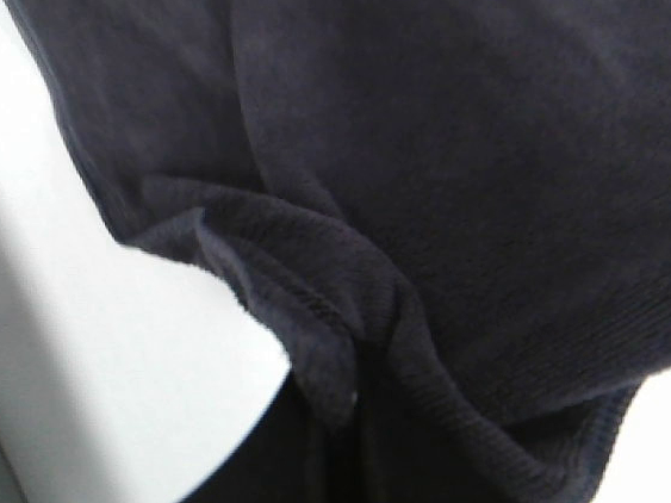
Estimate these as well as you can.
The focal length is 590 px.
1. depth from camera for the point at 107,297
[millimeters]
Around 245 mm.
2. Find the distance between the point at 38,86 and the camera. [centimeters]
23.7 cm, roughly.
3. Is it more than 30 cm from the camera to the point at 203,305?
No.
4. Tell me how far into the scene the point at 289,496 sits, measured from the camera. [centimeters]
Close to 6.9 cm.
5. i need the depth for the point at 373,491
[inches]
It's roughly 2.8 in from the lens.
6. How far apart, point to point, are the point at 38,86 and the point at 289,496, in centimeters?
Close to 22.5 cm.
